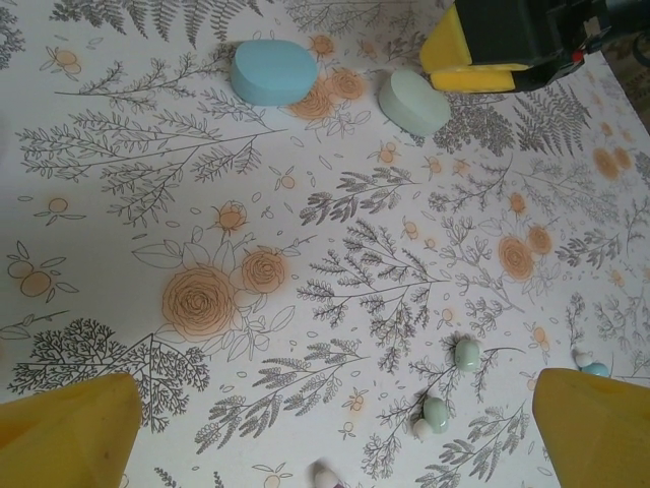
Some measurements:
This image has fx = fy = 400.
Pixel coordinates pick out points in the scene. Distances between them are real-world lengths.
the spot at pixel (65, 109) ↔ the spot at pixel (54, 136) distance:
1.9 cm
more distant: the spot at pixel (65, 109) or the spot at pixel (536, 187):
the spot at pixel (536, 187)
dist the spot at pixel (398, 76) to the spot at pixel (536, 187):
17.9 cm
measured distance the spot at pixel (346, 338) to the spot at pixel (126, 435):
17.2 cm
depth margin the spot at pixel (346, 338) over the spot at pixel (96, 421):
17.3 cm
